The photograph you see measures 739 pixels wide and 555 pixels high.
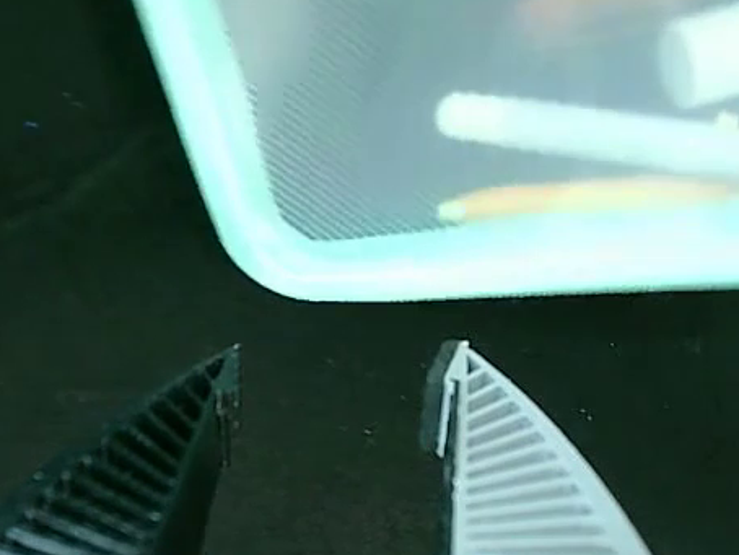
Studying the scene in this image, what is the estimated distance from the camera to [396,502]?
244 mm

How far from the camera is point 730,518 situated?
0.247 metres

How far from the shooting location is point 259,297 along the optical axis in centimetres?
21.5

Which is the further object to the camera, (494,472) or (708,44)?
(708,44)

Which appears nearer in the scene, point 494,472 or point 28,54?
point 494,472

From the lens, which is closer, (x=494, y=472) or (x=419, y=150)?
(x=494, y=472)

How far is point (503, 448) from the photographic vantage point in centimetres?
10.7

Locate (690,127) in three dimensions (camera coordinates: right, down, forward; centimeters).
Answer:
(8.4, -4.0, 20.2)

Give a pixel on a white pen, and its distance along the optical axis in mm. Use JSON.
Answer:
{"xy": [603, 137], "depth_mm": 202}

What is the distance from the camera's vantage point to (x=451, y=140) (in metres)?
0.201

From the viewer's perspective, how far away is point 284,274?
0.208 metres

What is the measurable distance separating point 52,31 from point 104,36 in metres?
0.013

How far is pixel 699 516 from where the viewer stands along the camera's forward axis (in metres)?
0.247

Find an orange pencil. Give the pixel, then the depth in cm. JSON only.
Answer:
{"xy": [570, 197], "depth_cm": 20.7}

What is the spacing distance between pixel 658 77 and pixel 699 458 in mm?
118

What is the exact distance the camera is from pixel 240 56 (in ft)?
0.627

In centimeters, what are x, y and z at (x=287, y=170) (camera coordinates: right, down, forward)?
(-2.3, -3.0, 20.3)

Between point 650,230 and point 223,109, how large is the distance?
121 mm

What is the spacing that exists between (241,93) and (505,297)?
94mm
